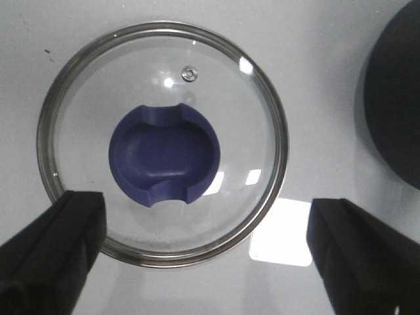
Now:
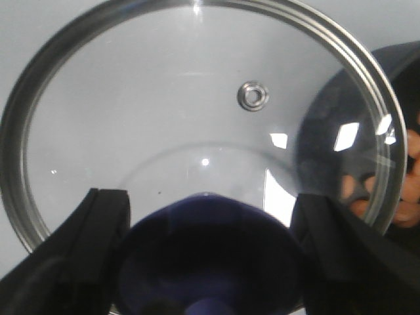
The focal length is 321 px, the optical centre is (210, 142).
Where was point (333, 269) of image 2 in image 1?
on the gripper
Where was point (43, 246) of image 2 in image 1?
on the gripper
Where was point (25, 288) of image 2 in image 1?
on the gripper
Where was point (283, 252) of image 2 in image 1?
moved
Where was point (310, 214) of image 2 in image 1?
on the gripper
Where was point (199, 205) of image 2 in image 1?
on the gripper
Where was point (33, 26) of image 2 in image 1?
out of view
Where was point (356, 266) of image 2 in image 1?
on the gripper
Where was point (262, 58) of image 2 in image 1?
out of view
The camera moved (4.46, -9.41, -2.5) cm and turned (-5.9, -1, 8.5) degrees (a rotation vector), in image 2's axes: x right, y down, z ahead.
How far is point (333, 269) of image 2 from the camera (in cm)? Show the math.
Same point in image 1: it moves with the camera, so can't triangulate
Estimated depth ≈ 8.0 cm
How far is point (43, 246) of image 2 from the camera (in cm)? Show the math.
Same point in image 1: it moves with the camera, so can't triangulate
Estimated depth ≈ 7.9 cm
